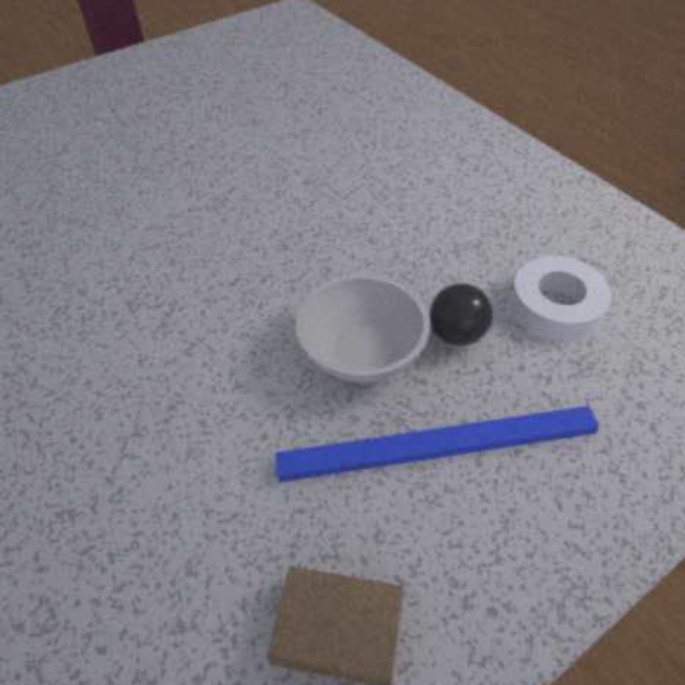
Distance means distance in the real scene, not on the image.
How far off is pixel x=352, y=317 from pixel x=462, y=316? 7.7 cm
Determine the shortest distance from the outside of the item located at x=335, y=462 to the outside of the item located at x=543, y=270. 5.6 cm
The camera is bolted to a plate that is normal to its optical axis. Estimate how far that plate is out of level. 40 deg
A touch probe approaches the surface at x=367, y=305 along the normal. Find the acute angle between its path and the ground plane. 44 deg
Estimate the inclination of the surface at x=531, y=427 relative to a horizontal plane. 0 deg
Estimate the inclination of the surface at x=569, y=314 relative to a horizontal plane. 1 deg
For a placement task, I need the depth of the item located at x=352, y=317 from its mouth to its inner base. 2.6 cm
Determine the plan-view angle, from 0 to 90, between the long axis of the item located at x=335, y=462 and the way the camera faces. 82 deg
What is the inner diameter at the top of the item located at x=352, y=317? 7.5 cm
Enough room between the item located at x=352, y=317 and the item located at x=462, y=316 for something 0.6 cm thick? Nope
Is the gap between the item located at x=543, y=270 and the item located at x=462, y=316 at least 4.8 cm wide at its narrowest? Nope
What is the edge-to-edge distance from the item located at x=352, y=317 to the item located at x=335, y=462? 3.3 cm
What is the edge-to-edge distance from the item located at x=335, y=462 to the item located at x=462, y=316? 5.4 cm
